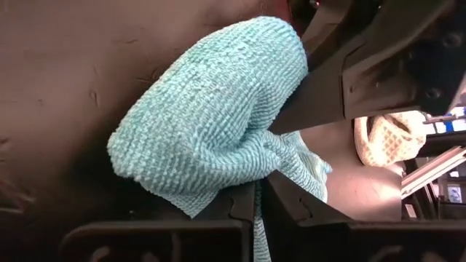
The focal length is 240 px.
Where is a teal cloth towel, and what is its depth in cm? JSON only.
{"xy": [193, 145], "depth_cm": 8.2}
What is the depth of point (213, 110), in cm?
8.6
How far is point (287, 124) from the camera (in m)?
0.115
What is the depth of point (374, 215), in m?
0.293
